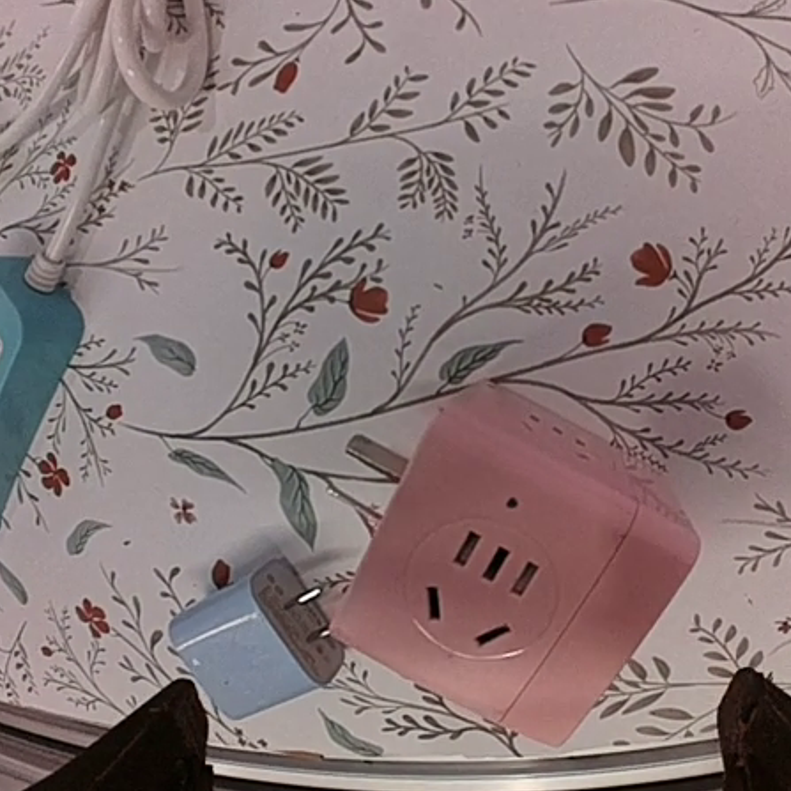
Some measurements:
Which side of the pink cube adapter, right or left in the image, would need padding to protect it from a sideways knock against the blue power strip? left
With y measured upward from the image's bottom edge, is the y of the pink cube adapter less than the y of the blue power strip? yes
If the picture were reflected across its vertical centre line, is the blue power strip then to the left or right of the pink cube adapter? right
